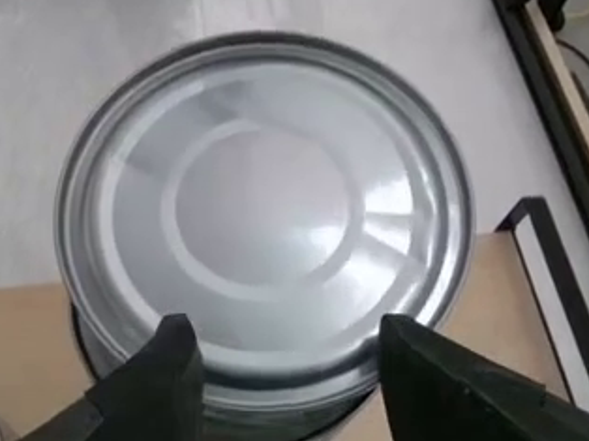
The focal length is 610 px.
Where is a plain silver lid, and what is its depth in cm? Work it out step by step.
Location: (265, 207)
Edges: (87, 126), (445, 311)
Span in the image = sqrt((445 - 87)^2 + (311 - 126)^2) = 403 px
Real span: about 8.4 cm
Distance = focal length * real span / span in the image = 610 * 8.4 / 403 = 12.7 cm
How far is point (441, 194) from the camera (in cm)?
12.4
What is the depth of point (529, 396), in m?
0.073
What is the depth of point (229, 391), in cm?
11.5
